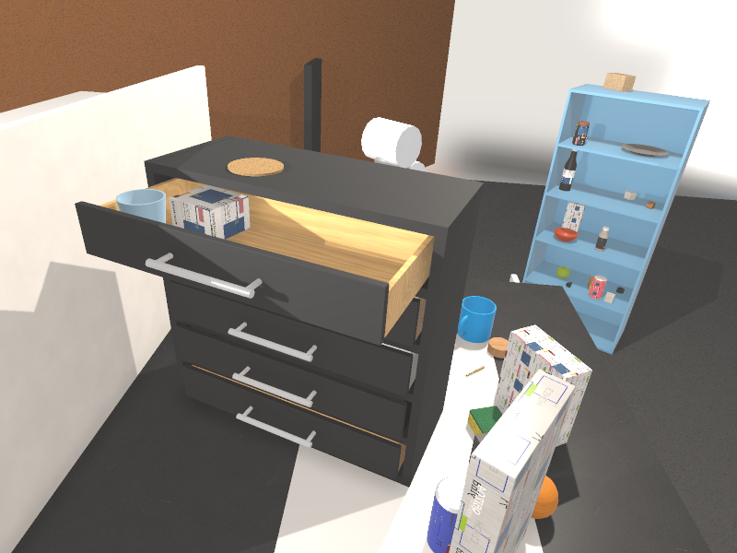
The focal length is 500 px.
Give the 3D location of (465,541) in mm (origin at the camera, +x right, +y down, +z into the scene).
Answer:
(124, 338, 633)

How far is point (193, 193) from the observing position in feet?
2.72

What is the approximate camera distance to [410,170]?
87.9cm

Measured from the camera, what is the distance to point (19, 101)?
2.31 meters

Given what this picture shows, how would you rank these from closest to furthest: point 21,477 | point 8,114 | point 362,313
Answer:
point 362,313, point 21,477, point 8,114

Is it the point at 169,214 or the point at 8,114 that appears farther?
the point at 8,114

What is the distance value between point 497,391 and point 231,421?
1.910ft

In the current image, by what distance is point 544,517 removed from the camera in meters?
0.85

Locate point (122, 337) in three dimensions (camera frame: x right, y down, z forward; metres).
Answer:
(-0.523, 0.131, 1.056)

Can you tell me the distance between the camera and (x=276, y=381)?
0.92 m

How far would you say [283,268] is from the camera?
1.973ft

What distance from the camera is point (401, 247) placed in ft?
2.57

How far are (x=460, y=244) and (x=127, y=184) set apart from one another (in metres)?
0.70

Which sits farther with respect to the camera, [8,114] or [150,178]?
[8,114]

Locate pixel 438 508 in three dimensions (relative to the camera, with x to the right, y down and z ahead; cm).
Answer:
(10.7, 35.6, 76.2)

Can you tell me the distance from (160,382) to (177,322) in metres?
0.22

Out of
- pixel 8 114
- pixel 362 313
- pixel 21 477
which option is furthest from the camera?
pixel 8 114

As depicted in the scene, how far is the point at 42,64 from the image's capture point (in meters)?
2.34

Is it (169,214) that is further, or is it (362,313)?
(169,214)

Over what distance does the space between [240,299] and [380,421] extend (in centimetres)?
35.4

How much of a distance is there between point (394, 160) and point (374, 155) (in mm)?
60

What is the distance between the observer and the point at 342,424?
909mm

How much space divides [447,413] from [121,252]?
28.73 inches
